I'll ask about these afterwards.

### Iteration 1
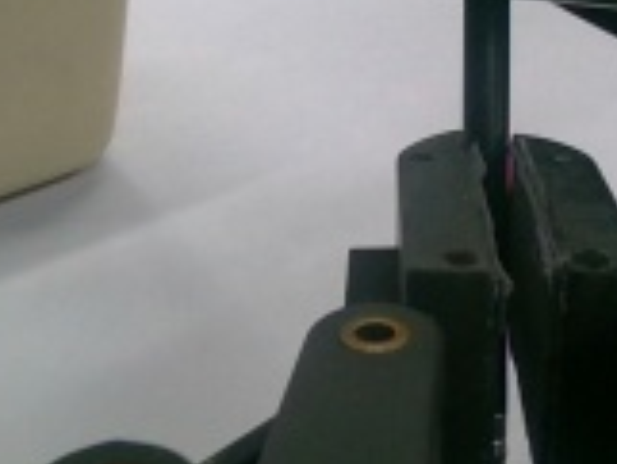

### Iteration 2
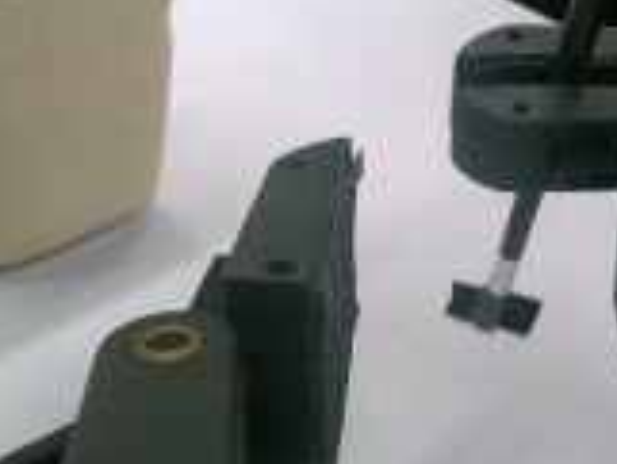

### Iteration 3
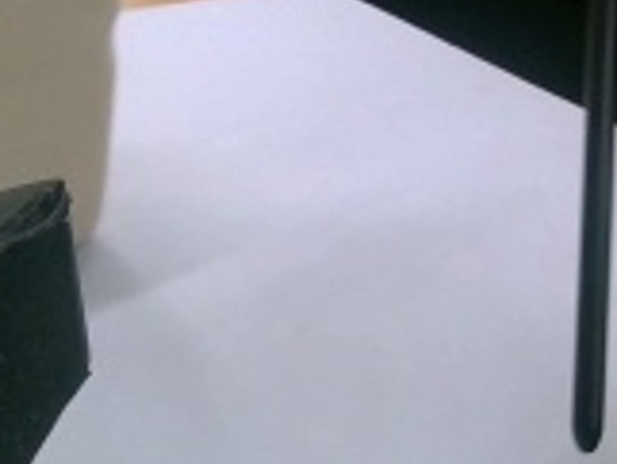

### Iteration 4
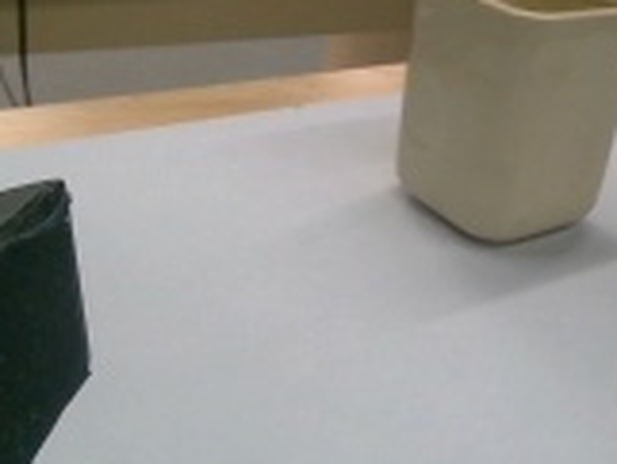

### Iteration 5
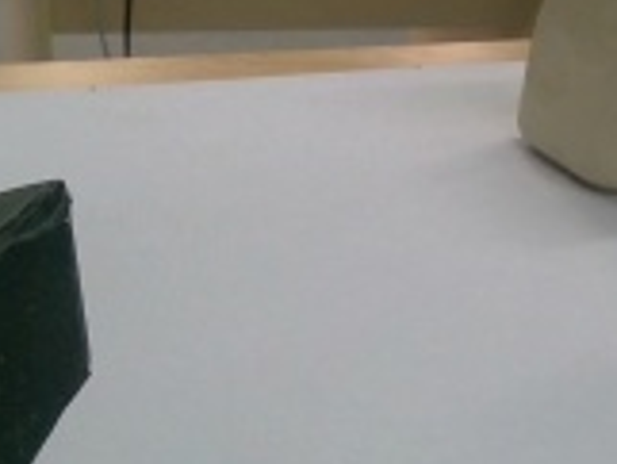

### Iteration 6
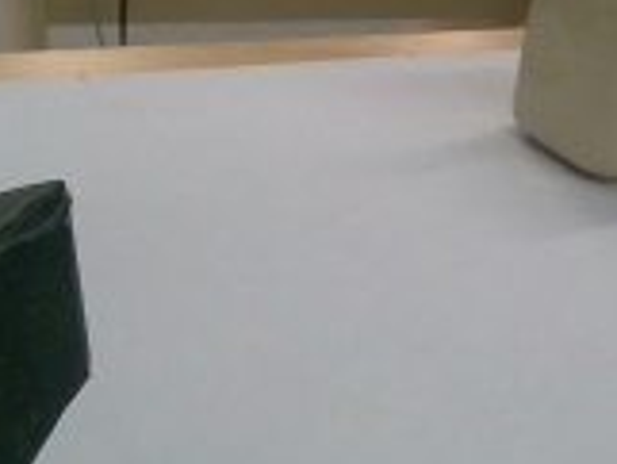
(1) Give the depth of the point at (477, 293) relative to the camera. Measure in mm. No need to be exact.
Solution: 292 millimeters
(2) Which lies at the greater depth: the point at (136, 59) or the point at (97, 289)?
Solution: the point at (136, 59)
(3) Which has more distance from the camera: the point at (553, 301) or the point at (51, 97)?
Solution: the point at (51, 97)
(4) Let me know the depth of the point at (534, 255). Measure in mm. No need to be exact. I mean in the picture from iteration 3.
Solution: 374 millimeters
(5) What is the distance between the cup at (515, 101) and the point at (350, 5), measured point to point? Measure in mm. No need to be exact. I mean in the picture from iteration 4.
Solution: 1606 millimeters
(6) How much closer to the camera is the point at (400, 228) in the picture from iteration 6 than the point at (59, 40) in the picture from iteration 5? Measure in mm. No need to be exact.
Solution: 1296 millimeters
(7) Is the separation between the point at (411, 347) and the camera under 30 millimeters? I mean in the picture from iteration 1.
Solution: no
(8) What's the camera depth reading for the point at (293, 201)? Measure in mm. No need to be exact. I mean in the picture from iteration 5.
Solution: 351 millimeters
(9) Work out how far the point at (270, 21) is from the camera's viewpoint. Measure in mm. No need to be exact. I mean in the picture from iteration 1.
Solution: 416 millimeters
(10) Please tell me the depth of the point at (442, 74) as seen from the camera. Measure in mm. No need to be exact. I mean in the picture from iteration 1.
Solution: 407 millimeters
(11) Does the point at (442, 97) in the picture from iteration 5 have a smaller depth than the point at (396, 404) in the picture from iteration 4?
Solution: no
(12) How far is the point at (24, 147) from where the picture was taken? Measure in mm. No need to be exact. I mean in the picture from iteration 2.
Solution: 261 millimeters
